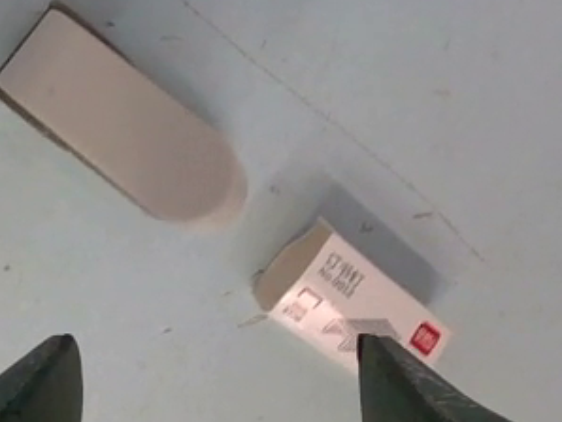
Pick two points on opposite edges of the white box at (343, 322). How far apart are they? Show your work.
Actual size ~ 2.8 cm
Edges: (320, 350), (385, 276)
Size in the image = sqrt((385 - 320)**2 + (350 - 276)**2) = 98 px
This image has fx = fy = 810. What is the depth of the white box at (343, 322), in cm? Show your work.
Distance = focal length * actual size / size in the image = 810 * 2.8 / 98 = 23.1 cm
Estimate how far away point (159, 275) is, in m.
0.233
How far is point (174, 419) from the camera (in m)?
0.246
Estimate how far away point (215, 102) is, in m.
0.224
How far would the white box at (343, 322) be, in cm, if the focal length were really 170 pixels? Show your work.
Distance = focal length * actual size / size in the image = 170 * 2.8 / 98 = 4.9 cm
